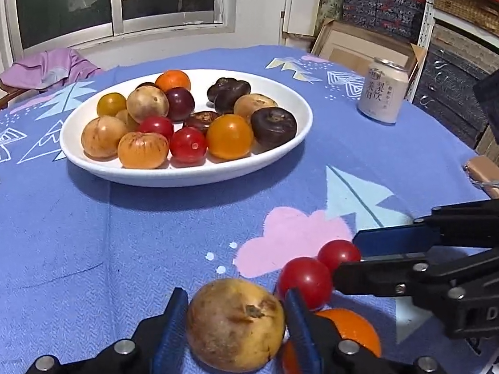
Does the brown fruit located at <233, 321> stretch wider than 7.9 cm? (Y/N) N
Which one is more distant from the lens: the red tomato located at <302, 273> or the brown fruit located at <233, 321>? the red tomato
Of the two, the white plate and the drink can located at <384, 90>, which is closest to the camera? the white plate
